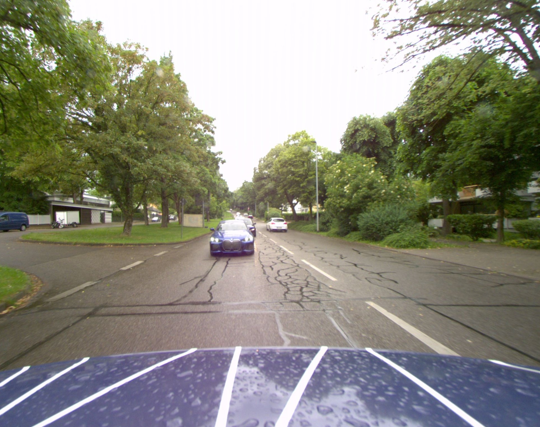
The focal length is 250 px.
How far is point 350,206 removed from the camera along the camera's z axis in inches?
669

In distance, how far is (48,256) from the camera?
952cm

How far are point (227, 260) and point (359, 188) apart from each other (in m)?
10.5

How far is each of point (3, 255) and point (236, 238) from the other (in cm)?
961

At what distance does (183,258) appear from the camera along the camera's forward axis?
10365 mm

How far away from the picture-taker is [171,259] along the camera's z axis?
10224mm

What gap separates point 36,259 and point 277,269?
30.7 feet

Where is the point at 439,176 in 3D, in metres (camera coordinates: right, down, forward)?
(8.87, -1.92, 14.88)

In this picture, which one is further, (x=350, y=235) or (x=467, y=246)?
(x=350, y=235)

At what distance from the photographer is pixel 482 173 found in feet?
44.1

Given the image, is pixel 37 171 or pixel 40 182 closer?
pixel 37 171

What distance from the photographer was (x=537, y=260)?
1020cm

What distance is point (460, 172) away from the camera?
14100 millimetres

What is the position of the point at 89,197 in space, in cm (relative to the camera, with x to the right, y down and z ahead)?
(-3985, -345, 5141)

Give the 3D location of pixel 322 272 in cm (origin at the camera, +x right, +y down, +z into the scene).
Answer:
(147, 172, 763)

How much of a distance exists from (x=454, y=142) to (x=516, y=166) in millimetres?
2737

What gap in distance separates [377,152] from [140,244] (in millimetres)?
20163

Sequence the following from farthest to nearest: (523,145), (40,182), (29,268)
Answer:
1. (40,182)
2. (523,145)
3. (29,268)

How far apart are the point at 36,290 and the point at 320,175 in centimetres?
2494

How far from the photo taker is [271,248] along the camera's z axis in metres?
13.1

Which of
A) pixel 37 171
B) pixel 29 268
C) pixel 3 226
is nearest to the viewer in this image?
pixel 29 268

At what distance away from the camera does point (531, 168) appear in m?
13.2

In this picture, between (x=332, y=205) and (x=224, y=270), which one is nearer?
(x=224, y=270)
